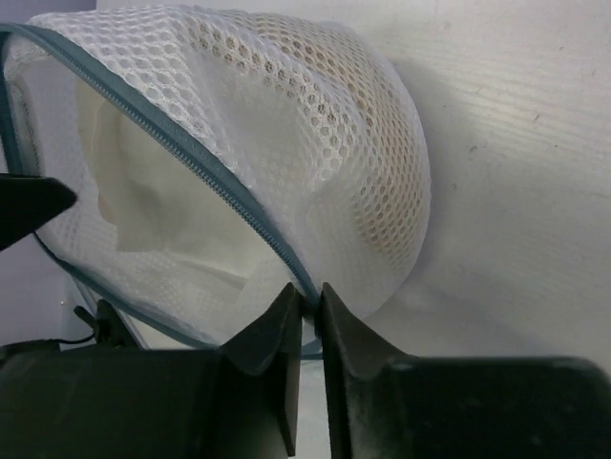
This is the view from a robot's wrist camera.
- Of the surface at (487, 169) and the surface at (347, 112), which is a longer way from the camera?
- the surface at (487, 169)
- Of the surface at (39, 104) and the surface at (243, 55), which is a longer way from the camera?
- the surface at (39, 104)
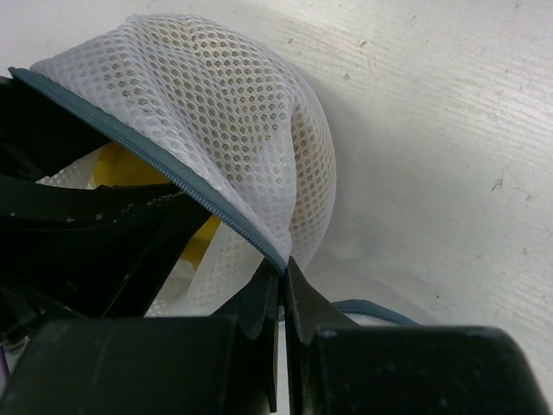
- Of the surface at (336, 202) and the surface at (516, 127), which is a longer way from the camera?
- the surface at (336, 202)
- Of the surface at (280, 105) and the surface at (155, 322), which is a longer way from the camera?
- the surface at (280, 105)
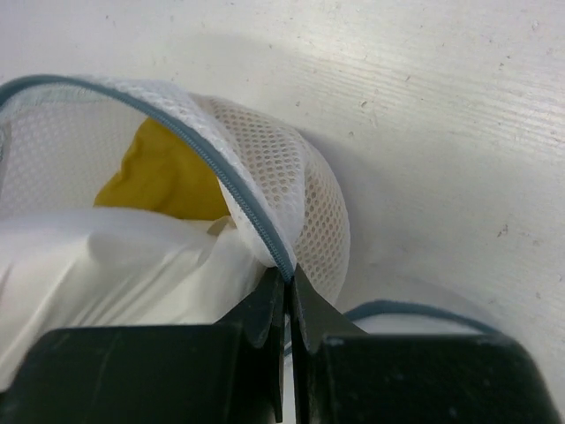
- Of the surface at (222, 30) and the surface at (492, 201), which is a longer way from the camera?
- the surface at (222, 30)
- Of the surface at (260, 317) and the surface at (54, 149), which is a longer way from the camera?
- the surface at (54, 149)
